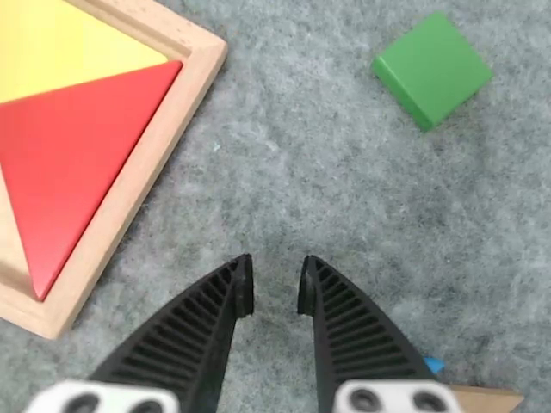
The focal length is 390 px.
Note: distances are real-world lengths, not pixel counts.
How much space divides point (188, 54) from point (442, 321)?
14.1 centimetres

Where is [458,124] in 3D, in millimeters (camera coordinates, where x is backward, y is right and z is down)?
(-163, 73, -34)

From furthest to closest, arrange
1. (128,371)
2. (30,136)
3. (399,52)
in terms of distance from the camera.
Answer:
(399,52), (30,136), (128,371)

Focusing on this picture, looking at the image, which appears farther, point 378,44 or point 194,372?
point 378,44

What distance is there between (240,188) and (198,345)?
71 millimetres

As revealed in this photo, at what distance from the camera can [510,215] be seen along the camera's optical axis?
160 mm

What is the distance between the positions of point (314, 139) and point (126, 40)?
0.078 m

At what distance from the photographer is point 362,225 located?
0.501 ft

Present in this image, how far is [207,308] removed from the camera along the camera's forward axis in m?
0.105

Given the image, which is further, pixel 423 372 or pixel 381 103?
pixel 381 103

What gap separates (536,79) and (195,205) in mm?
156

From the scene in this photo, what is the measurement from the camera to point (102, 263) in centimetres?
13.5

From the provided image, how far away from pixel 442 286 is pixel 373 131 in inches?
2.66

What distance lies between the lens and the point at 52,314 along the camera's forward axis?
5.15 inches

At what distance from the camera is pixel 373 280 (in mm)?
151

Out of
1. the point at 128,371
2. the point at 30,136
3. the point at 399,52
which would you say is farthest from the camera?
the point at 399,52

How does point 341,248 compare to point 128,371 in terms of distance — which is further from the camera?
point 341,248

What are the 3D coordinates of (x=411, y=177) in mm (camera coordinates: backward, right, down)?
(-157, 52, -12)

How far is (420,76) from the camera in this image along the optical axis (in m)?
0.154

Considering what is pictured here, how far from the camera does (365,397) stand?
0.074 m

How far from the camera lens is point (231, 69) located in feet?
0.504

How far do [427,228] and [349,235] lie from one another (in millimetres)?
32

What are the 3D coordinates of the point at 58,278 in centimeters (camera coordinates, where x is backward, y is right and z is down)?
(-13.3, -7.6, 2.4)
